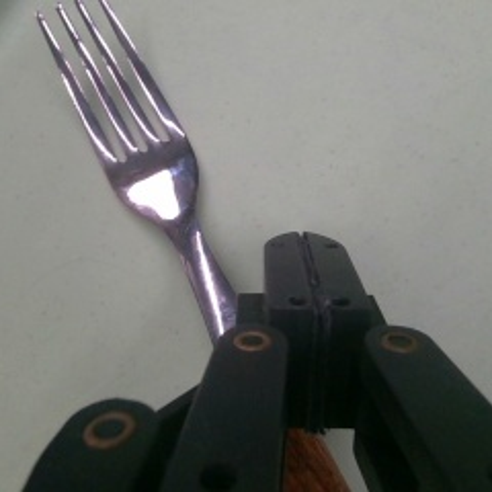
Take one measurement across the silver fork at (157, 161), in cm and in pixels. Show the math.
Actual size ~ 2.4 cm
Opposite edges: (111, 184), (190, 145)
Apparent size = sqrt((190 - 111)**2 + (184 - 145)**2) = 88 px
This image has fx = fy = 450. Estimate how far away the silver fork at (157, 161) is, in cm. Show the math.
Depth = focal length * actual size / apparent size = 450 * 2.4 / 88 = 12.3 cm
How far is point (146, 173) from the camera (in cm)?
12.2
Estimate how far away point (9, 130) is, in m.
0.127
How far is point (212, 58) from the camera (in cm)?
13.2
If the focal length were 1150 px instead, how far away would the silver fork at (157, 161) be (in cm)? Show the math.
Depth = focal length * actual size / apparent size = 1150 * 2.4 / 88 = 31.4 cm
